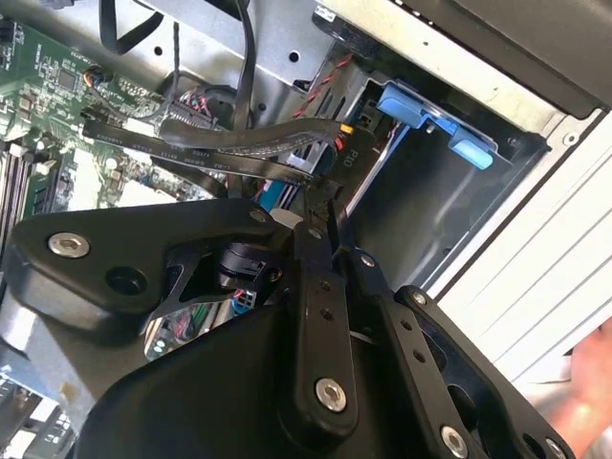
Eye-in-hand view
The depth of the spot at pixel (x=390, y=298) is 10 centimetres.
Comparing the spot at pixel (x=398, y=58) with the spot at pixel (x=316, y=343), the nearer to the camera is the spot at pixel (x=316, y=343).
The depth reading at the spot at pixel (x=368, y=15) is 11 centimetres.
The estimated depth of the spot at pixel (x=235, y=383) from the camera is 7 centimetres.
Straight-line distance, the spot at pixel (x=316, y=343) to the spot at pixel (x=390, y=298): 4 centimetres.
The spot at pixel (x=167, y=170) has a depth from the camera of 29 centimetres.
